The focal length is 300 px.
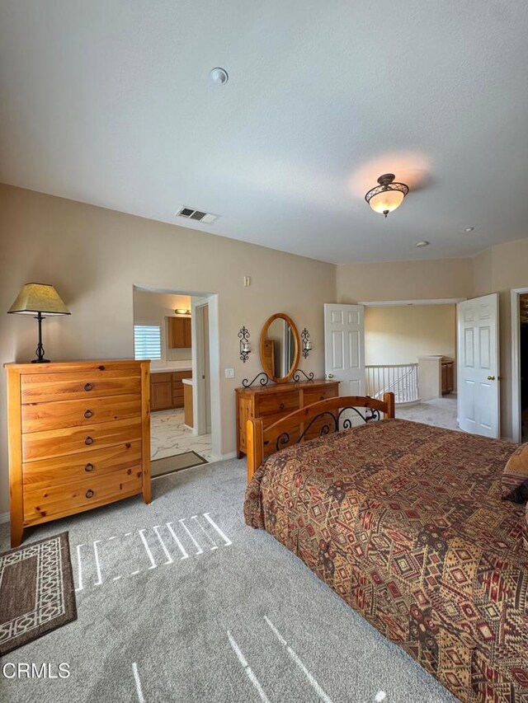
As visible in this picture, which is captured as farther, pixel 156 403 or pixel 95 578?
pixel 156 403

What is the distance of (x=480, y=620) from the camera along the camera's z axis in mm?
1050

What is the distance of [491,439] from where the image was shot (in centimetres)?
243

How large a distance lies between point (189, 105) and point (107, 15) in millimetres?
516

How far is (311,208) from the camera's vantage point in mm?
3098

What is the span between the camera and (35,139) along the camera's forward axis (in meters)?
2.03

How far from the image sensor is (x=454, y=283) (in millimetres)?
4957

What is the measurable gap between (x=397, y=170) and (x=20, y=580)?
3988 mm

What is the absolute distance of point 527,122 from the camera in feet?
6.17

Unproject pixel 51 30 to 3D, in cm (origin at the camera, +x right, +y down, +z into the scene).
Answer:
(-95, -144, 133)

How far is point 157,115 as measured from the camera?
1814 millimetres

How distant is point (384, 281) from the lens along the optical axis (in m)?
5.12

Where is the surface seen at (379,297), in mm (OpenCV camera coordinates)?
(2011, -930, 5137)

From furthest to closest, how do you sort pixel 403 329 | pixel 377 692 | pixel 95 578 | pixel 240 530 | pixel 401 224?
pixel 403 329
pixel 401 224
pixel 240 530
pixel 95 578
pixel 377 692

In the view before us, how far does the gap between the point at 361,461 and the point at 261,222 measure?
2758mm

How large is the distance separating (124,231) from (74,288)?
808mm

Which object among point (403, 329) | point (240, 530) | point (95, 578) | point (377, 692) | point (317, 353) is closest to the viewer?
point (377, 692)

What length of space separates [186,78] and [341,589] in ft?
9.27

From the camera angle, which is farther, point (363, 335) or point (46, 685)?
point (363, 335)

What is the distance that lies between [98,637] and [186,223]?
355 cm

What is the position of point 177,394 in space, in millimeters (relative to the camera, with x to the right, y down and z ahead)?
(-2020, 1005, 6938)

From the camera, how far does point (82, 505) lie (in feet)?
8.00
